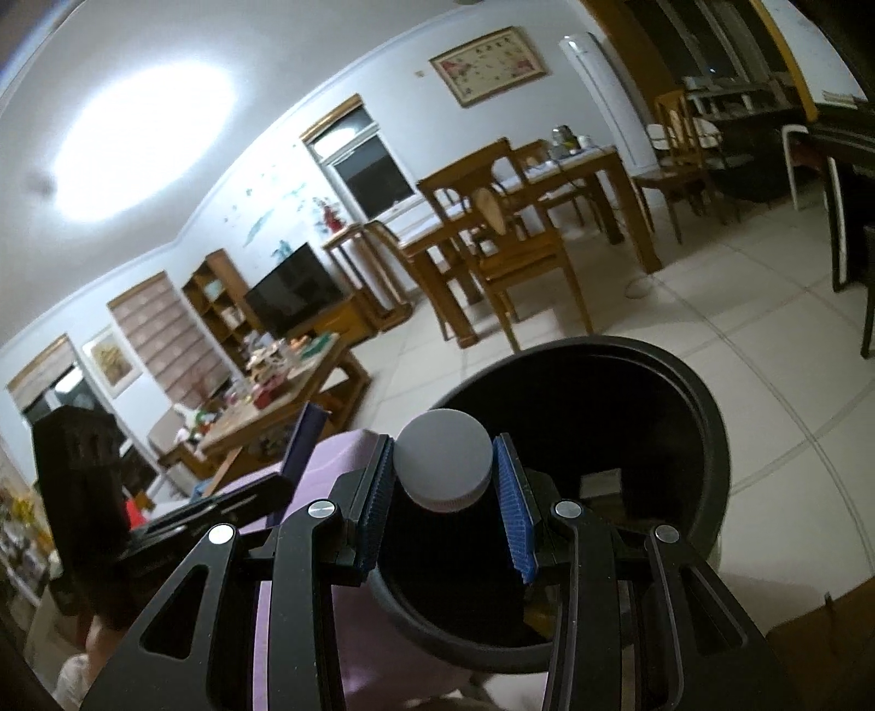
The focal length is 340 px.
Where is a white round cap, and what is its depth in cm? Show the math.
Position in the image: (442, 458)
Endpoints: (442, 409), (442, 512)
Size in pixels = 512 - 409 = 103 px
True size ~ 3.6 cm
Depth = focal length * true size / size in pixels = 340 * 3.6 / 103 = 11.9 cm
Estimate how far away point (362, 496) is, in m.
0.09
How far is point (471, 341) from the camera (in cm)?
221.6
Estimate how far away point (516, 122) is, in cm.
271.8
